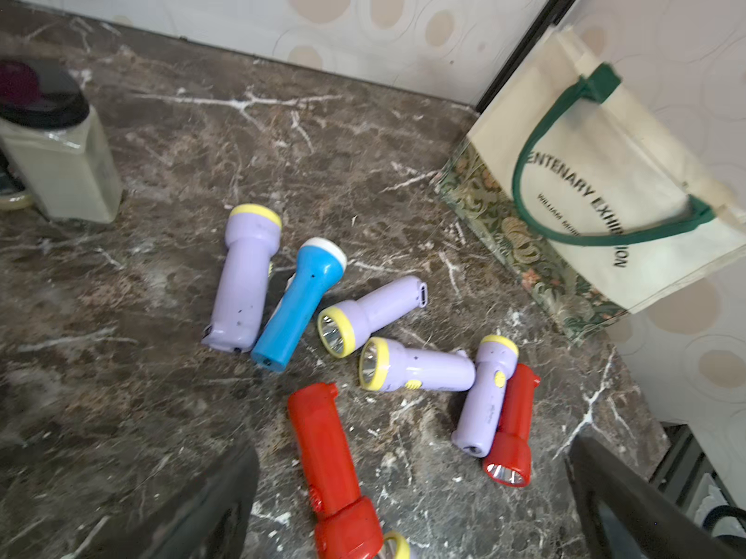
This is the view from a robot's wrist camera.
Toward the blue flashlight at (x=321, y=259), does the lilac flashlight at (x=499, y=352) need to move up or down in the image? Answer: Up.
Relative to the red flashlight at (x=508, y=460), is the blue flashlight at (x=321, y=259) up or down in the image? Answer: Up.
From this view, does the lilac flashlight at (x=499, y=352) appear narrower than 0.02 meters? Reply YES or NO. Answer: NO.
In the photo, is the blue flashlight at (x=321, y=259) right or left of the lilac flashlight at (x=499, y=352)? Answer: Left.
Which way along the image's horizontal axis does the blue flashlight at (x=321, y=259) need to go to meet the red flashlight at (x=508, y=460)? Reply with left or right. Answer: Right.
